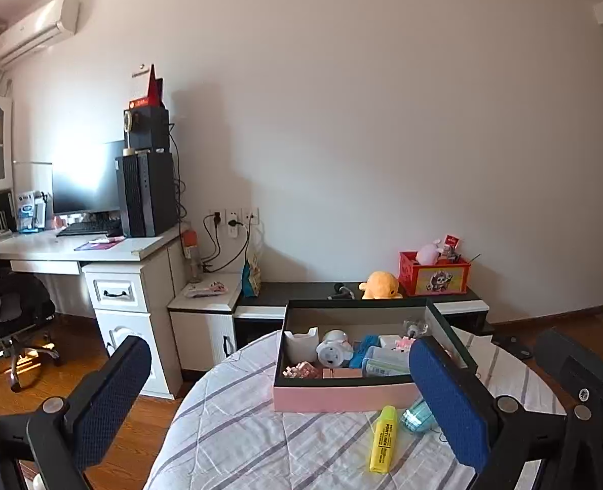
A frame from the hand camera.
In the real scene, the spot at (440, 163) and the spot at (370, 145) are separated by 393 millimetres, point to point.
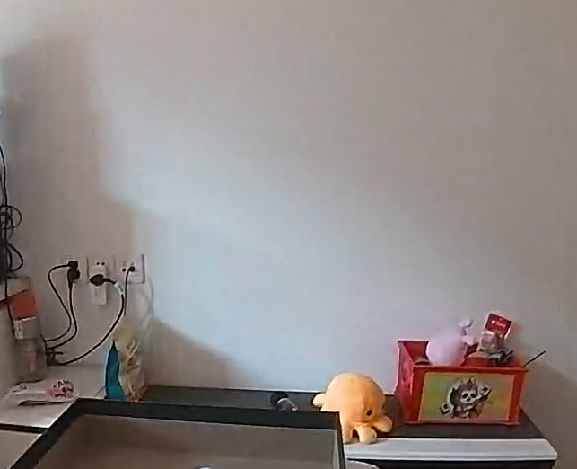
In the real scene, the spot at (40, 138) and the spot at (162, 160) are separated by 383 millimetres, point to point.
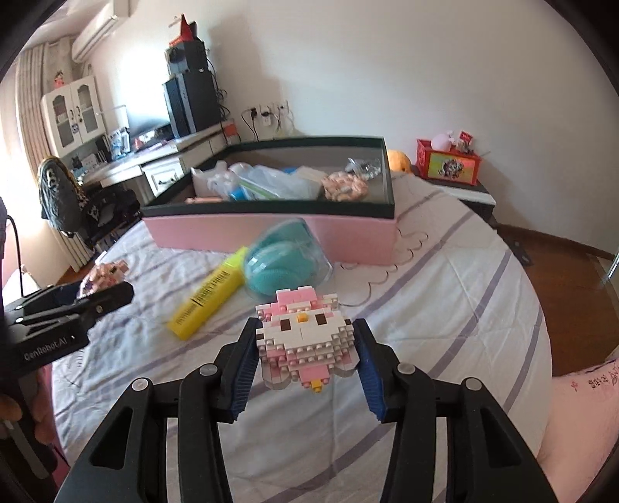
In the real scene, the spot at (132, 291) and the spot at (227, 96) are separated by 1500 millimetres, point to point.
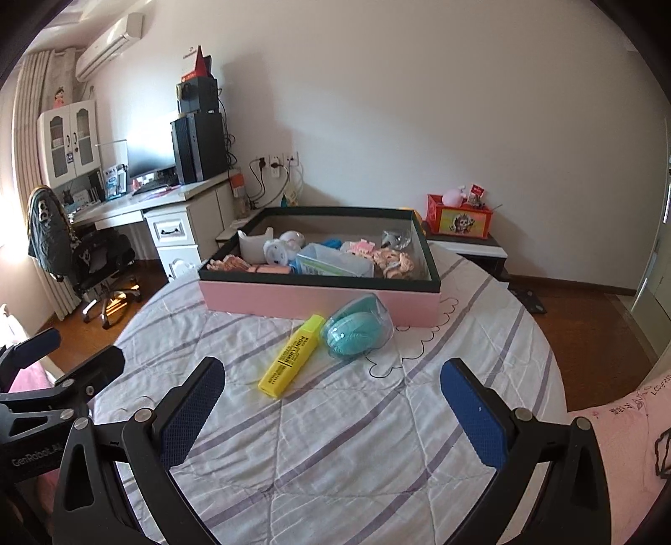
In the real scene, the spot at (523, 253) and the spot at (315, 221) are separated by 1638 millimetres, point to point.
